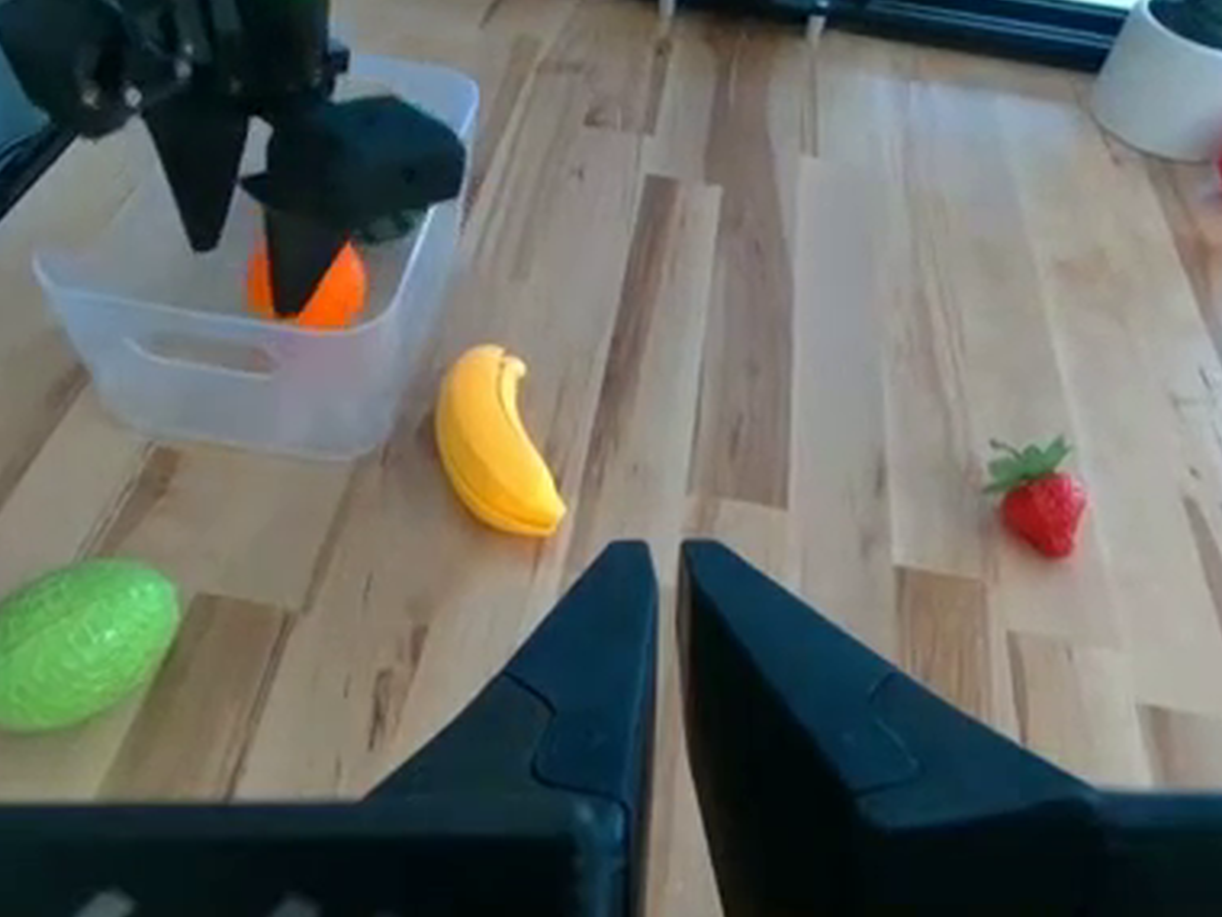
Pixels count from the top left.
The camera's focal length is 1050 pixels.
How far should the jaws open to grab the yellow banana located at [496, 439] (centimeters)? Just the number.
3.6
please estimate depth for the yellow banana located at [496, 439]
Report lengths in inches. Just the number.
16.4
